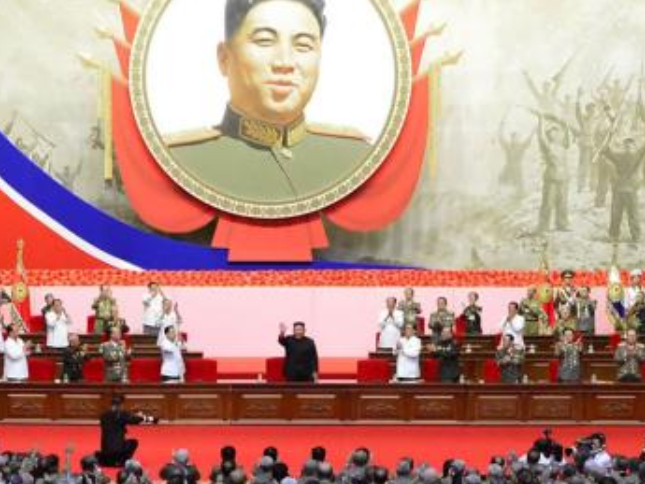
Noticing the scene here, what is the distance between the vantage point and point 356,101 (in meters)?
19.3

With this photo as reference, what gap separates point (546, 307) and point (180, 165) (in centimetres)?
460

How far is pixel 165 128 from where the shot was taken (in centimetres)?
1925

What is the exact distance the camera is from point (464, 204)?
19.6 metres

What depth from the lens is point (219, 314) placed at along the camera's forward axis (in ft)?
63.4

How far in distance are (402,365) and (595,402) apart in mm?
2055

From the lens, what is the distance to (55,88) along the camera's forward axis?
63.4 feet

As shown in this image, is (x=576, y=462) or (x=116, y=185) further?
(x=116, y=185)

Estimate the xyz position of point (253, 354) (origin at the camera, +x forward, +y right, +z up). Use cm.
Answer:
(1941, -83, -134)

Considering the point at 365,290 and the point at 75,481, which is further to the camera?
the point at 365,290

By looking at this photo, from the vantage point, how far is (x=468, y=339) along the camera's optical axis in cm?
1774

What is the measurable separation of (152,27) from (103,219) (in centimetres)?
233

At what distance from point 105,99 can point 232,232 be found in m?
2.16

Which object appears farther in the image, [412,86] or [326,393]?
[412,86]

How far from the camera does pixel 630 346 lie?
1571cm

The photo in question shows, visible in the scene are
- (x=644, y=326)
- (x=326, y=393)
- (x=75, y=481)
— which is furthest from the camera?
(x=644, y=326)

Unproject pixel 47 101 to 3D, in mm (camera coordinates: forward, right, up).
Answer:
(19319, -3255, 1655)

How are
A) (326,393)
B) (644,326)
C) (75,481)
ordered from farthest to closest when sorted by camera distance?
(644,326)
(326,393)
(75,481)

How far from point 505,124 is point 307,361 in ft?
17.5

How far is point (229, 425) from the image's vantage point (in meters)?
15.0

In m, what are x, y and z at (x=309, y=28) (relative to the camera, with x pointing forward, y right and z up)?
(19.27, -0.16, 2.50)

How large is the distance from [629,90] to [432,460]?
26.3 ft

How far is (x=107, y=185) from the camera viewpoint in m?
19.3
